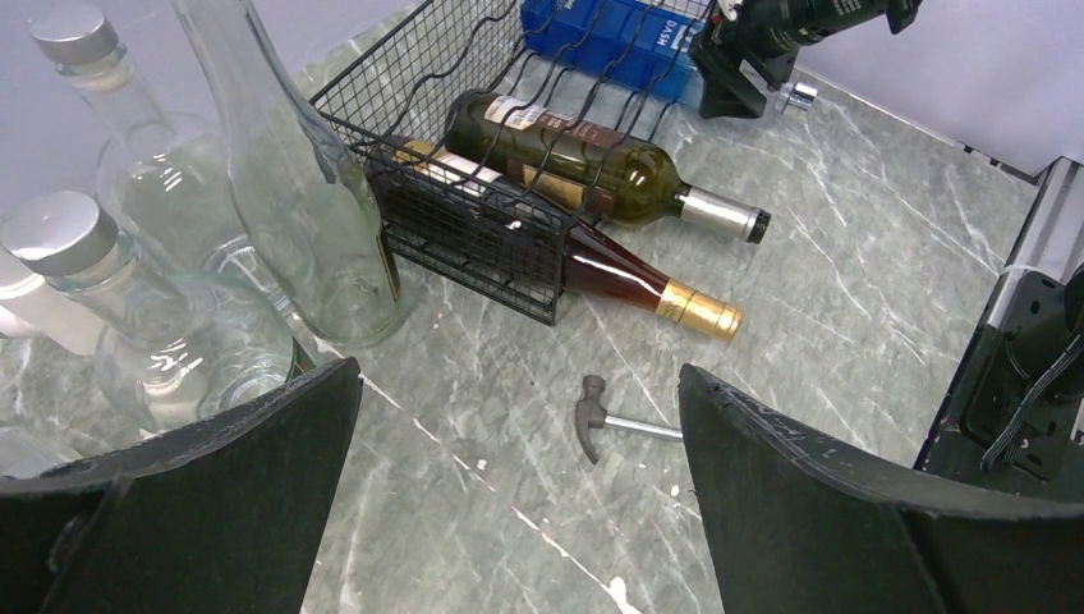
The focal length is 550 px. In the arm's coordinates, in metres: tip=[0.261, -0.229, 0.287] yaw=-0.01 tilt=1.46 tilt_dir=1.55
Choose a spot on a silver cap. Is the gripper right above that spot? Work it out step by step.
Silver cap: pixel (58, 233)
Where the gripper would land: (516, 550)
Gap right in the picture ~ -0.173 m
Gap up in the picture ~ 0.066 m
Picture right, in the arm's axes = (cos(yaw), sin(yaw)) = (cos(-0.01), sin(-0.01)) = (1.000, -0.010)
Picture up, in the arm's axes = (-sin(yaw), cos(yaw)) = (0.010, 1.000)
Move = gap right * picture right + gap up * picture up = -0.173 * (1.000, -0.010) + 0.066 * (0.010, 1.000) = (-0.172, 0.068) m
New position = tip + move = (0.261, -0.229) + (-0.172, 0.068) = (0.089, -0.161) m
Distance to move = sqrt((-0.172)**2 + 0.068**2) = 0.185 m
Lined up (within 0.02 m)? 0.185 >= 0.02, so no
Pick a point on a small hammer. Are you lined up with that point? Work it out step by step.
Small hammer: pixel (592, 418)
Where the gripper would land: (516, 550)
Gap right in the picture ~ 0.054 m
Gap up in the picture ~ 0.090 m
Picture right, in the arm's axes = (cos(yaw), sin(yaw)) = (cos(-0.01), sin(-0.01)) = (1.000, -0.010)
Picture up, in the arm's axes = (-sin(yaw), cos(yaw)) = (0.010, 1.000)
Move = gap right * picture right + gap up * picture up = 0.054 * (1.000, -0.010) + 0.090 * (0.010, 1.000) = (0.055, 0.089) m
New position = tip + move = (0.261, -0.229) + (0.055, 0.089) = (0.316, -0.140) m
Distance to move = sqrt(0.055**2 + 0.089**2) = 0.105 m
Lined up (within 0.02 m)? 0.105 >= 0.02, so no
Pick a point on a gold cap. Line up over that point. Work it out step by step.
Gold cap: pixel (690, 307)
Where the gripper would land: (516, 550)
Gap right in the picture ~ 0.128 m
Gap up in the picture ~ 0.165 m
Picture right, in the arm's axes = (cos(yaw), sin(yaw)) = (cos(-0.01), sin(-0.01)) = (1.000, -0.010)
Picture up, in the arm's axes = (-sin(yaw), cos(yaw)) = (0.010, 1.000)
Move = gap right * picture right + gap up * picture up = 0.128 * (1.000, -0.010) + 0.165 * (0.010, 1.000) = (0.130, 0.164) m
New position = tip + move = (0.261, -0.229) + (0.130, 0.164) = (0.391, -0.065) m
Distance to move = sqrt(0.130**2 + 0.164**2) = 0.209 m
Already lined up (within 0.02 m)? 0.209 >= 0.02, so no
